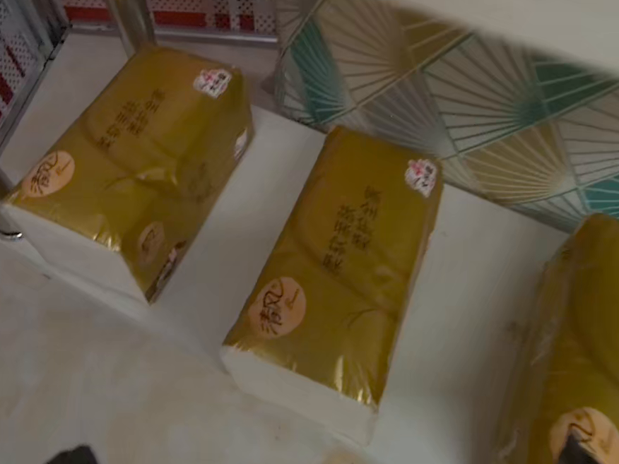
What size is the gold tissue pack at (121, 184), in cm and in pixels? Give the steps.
Physical span ~ 16.4 cm
Opposite edges: (66, 270), (204, 58)
Span in pixels = sqrt((204 - 66)**2 + (270 - 58)**2) = 253 px
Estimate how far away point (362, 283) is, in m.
0.246
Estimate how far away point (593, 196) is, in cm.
32.7
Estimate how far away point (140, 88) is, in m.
0.322
